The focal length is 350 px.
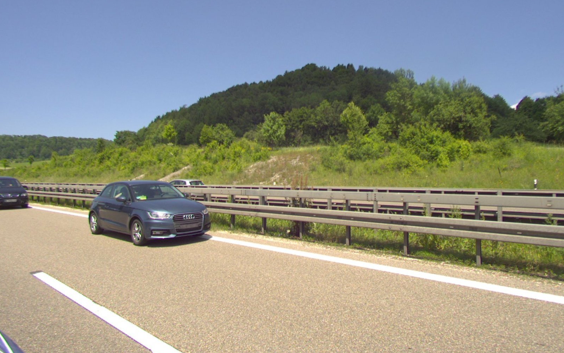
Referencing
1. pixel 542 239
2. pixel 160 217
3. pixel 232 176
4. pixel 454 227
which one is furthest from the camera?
pixel 232 176

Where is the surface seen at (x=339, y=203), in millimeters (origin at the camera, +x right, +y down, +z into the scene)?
(1612, 726, 9699)

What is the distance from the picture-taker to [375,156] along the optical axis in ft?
123

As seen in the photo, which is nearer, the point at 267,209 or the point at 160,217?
the point at 160,217

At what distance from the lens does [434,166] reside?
102 ft

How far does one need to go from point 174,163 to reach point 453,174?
160 feet

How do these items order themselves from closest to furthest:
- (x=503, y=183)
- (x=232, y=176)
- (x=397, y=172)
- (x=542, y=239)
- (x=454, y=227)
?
(x=542, y=239) → (x=454, y=227) → (x=503, y=183) → (x=397, y=172) → (x=232, y=176)

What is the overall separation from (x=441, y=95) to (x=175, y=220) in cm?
4955

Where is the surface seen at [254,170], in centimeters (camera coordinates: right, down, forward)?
(-369, -85, 4790)

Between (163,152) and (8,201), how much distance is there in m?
54.8

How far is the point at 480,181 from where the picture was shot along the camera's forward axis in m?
25.9

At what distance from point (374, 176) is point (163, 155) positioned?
49073 millimetres

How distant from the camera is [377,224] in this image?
23.0 feet

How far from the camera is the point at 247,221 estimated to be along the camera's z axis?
11.0 metres

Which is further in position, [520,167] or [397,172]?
[397,172]

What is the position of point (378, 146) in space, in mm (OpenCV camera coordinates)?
(10381, -3115, 37540)

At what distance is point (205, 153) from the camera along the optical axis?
2385 inches

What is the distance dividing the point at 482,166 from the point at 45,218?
97.0ft

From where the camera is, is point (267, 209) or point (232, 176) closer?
point (267, 209)

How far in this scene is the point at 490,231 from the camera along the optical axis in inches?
224

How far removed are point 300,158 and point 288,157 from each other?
2964 mm

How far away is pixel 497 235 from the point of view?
5.57m

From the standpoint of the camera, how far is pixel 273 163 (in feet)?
157
